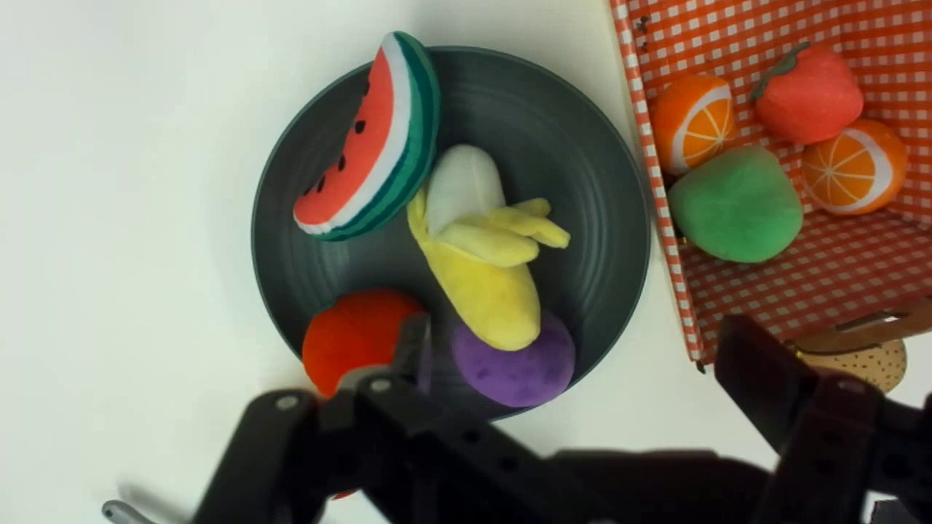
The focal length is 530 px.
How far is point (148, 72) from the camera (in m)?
0.334
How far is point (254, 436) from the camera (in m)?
0.099
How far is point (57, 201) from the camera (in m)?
0.359
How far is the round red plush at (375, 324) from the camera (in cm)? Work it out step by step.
Real size ≈ 8.0 cm
Endpoints: (303, 365), (416, 301)
Size in the image = sqrt((416 - 303)^2 + (365 - 301)^2) = 130 px
Depth = focal length * real size / size in the image = 530 * 8.0 / 130 = 32.6 cm
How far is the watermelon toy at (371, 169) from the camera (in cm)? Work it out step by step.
Real size ≈ 11.9 cm
Endpoints: (333, 240), (430, 60)
Size in the image = sqrt((430 - 333)^2 + (240 - 60)^2) = 204 px
Depth = focal length * real size / size in the image = 530 * 11.9 / 204 = 30.9 cm
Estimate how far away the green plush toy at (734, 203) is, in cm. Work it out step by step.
Real size ≈ 6.3 cm
Endpoints: (709, 160), (766, 259)
Size in the image = sqrt((766 - 709)^2 + (259 - 160)^2) = 114 px
Depth = focal length * real size / size in the image = 530 * 6.3 / 114 = 29.3 cm
